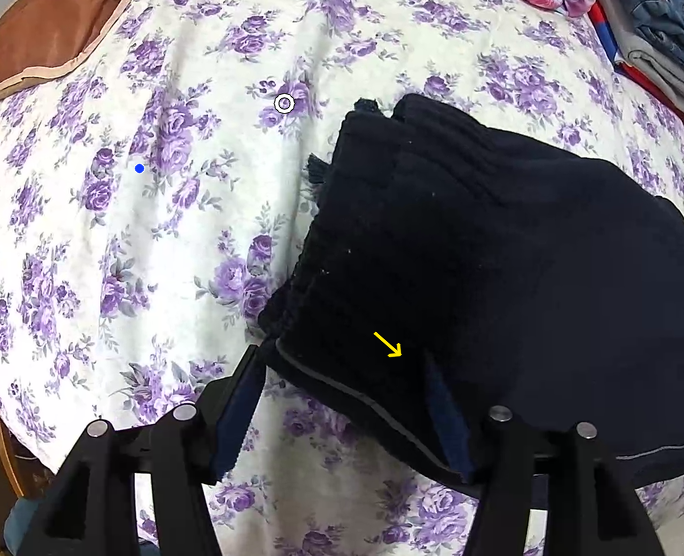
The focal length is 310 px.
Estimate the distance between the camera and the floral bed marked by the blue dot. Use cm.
Approximately 15.1 centimetres
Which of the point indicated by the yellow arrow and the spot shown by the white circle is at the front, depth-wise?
The point indicated by the yellow arrow
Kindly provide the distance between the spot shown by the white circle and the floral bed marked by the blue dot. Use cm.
Approximately 9.5 centimetres
